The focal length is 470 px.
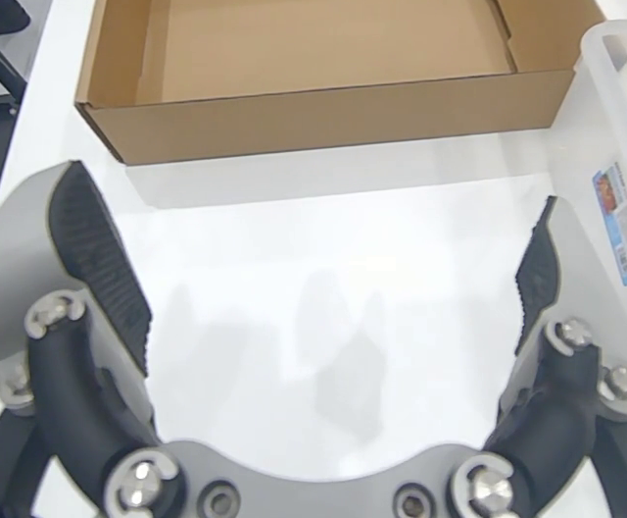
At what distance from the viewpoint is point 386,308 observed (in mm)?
280

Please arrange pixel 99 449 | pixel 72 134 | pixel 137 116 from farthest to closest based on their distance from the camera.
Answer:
1. pixel 72 134
2. pixel 137 116
3. pixel 99 449

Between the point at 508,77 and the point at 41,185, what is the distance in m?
0.252

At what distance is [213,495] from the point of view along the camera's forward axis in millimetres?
69

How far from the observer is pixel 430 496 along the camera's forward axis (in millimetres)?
67

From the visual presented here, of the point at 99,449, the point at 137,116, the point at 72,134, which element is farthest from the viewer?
the point at 72,134

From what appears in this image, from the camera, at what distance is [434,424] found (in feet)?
0.860

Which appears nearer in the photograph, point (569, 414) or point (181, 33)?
point (569, 414)

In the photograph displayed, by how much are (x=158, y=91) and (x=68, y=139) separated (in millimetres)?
73

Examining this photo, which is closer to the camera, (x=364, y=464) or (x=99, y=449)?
(x=99, y=449)

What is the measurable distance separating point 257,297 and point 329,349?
0.167 ft

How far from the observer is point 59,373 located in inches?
3.12

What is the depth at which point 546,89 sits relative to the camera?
10.69 inches

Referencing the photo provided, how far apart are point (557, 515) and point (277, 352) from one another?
166 millimetres

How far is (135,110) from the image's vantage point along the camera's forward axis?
9.92 inches

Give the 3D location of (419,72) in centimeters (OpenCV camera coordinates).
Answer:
(8.0, -13.8, 33.4)

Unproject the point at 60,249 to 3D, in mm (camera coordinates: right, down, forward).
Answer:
(-48, -2, 88)

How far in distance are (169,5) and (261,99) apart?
0.591 feet

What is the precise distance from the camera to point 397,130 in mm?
298

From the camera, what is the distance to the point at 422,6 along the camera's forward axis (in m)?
0.356

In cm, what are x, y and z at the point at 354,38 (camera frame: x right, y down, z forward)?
(3.3, -17.1, 34.5)

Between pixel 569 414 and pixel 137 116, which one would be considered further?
pixel 137 116

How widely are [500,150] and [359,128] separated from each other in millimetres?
99
